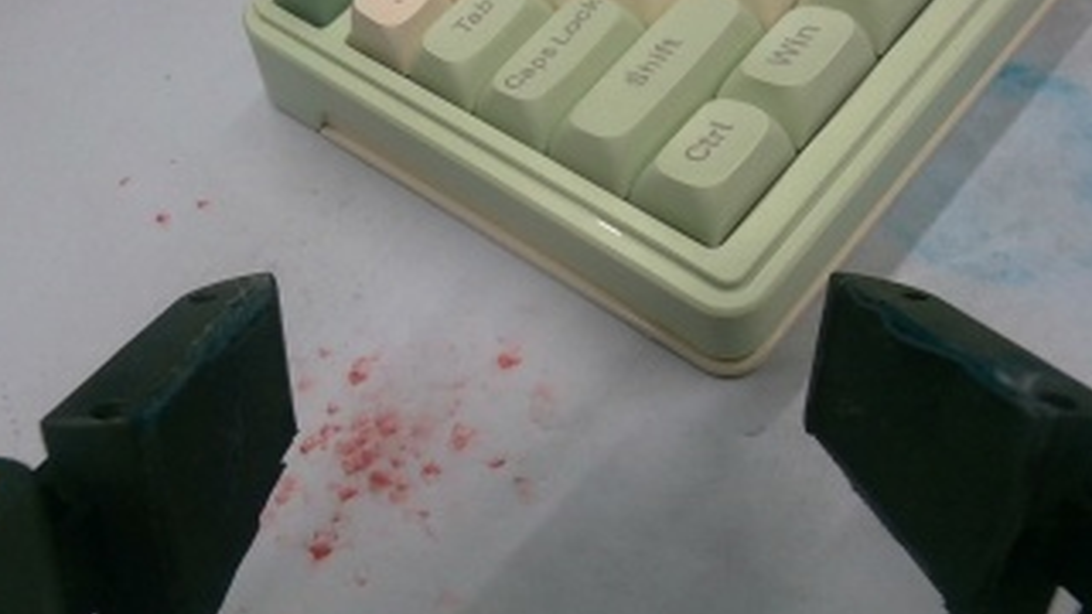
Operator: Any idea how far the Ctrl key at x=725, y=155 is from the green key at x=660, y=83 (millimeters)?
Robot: 19
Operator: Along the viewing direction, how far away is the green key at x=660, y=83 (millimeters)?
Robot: 126
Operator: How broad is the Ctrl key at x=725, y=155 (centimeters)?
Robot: 2.2
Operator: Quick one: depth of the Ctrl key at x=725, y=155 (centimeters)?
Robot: 11.7
